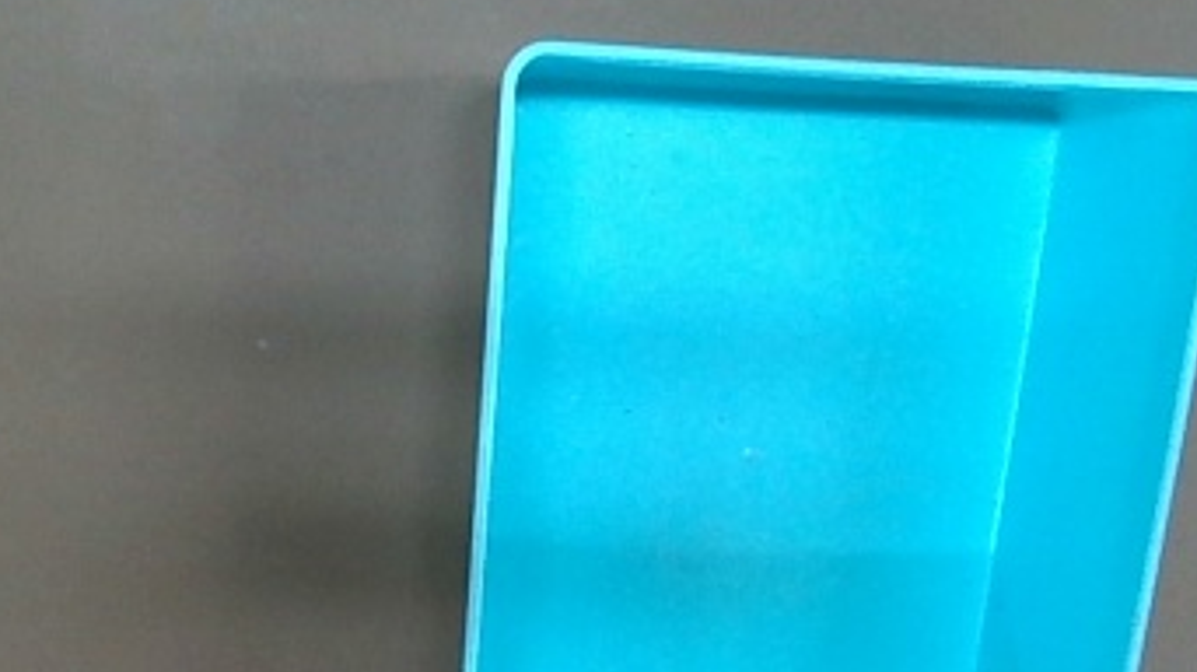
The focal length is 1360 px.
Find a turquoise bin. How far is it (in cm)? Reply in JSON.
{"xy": [848, 330], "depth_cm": 55.1}
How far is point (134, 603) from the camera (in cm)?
57.6
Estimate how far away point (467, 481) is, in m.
0.56
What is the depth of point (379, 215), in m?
0.54
